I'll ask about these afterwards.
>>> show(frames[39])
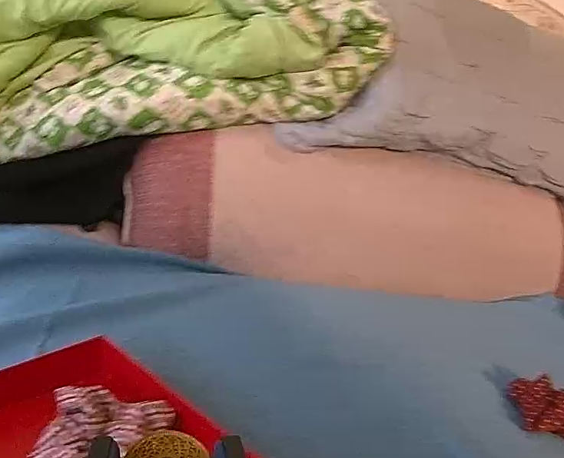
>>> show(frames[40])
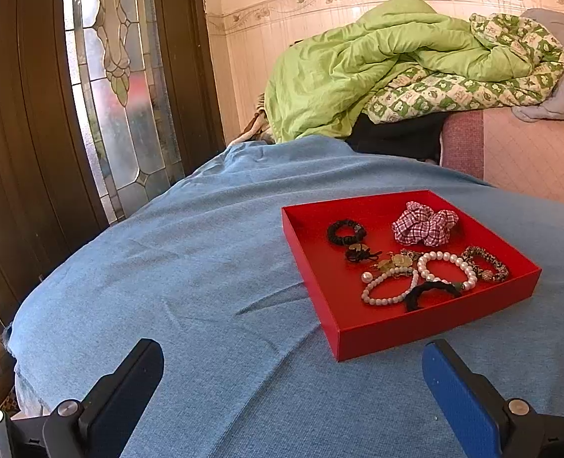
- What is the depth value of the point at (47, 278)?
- About 40.2 centimetres
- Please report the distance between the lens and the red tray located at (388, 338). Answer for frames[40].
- About 21.8 centimetres
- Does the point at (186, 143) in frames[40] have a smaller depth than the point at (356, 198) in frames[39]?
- No
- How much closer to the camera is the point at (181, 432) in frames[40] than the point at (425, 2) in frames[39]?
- 53.6 centimetres
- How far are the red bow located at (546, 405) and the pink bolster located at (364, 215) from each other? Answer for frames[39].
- About 33.8 centimetres
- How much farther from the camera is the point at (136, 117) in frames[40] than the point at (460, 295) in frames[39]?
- 20.4 centimetres
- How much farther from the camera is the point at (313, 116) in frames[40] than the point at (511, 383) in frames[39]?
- 27.2 centimetres
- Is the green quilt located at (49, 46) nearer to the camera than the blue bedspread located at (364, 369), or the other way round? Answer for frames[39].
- The blue bedspread
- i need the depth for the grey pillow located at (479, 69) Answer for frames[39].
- About 71.3 centimetres
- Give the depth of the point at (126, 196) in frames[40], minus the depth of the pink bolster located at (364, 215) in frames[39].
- 29.2 centimetres
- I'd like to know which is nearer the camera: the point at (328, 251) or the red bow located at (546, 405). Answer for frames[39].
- The red bow located at (546, 405)
